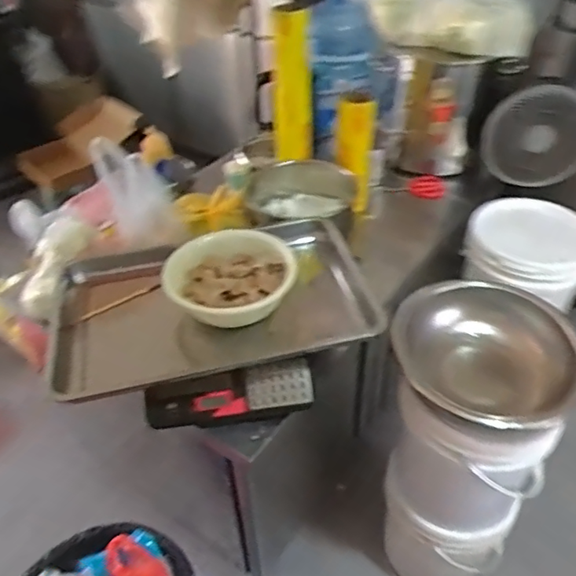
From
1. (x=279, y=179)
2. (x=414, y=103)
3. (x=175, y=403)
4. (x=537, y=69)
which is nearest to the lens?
(x=175, y=403)

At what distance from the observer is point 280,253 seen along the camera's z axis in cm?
109.5

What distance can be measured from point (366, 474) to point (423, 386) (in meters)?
0.875

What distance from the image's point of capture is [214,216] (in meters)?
1.354

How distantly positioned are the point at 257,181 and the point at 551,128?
0.838 metres

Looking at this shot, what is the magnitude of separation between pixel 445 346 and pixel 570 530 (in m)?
1.258

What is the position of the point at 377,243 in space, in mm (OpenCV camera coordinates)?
(297, -148, 1788)

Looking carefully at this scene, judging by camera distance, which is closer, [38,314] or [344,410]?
[38,314]

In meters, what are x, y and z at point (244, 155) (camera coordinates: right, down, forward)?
(-0.132, -0.405, 1.655)

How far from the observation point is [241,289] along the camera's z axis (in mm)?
1035

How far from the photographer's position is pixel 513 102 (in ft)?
4.747

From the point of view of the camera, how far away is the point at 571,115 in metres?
1.453

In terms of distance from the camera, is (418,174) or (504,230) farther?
(418,174)

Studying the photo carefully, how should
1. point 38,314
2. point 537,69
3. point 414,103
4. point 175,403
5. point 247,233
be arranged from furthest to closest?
point 537,69, point 414,103, point 38,314, point 247,233, point 175,403

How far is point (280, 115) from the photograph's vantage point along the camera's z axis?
143.0 cm

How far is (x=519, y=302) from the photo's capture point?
43.76 inches

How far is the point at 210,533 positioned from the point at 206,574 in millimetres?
106

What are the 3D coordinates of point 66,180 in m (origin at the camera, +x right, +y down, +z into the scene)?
(-0.950, -0.462, 2.341)

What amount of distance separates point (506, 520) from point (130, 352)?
98.0cm

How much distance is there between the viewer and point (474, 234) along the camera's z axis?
146.1 centimetres

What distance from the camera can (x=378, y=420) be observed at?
1.681 metres

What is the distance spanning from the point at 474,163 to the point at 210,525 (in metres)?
1.366

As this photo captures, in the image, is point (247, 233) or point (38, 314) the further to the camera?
point (38, 314)
